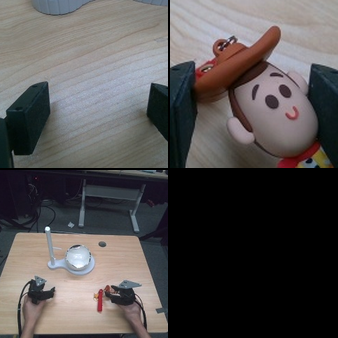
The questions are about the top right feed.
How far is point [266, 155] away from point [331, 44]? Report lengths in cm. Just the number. 8.1
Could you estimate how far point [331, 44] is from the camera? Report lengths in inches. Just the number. 6.5
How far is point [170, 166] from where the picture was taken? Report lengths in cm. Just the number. 7.2
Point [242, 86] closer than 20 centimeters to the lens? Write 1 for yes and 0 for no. 1
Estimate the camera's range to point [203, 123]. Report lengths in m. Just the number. 0.137
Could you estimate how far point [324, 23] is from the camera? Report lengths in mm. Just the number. 175
